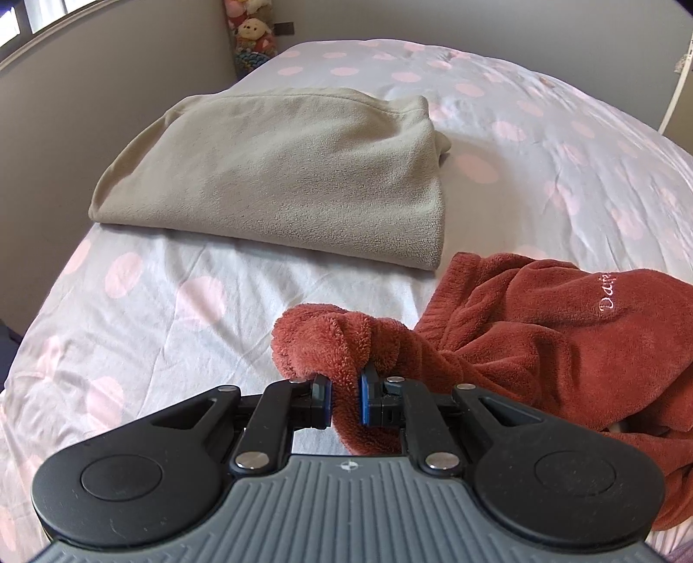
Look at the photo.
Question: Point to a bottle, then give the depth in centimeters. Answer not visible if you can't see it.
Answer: not visible

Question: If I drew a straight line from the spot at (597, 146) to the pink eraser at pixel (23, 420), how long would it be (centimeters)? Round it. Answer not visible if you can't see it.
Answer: not visible

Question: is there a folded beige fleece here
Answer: Yes

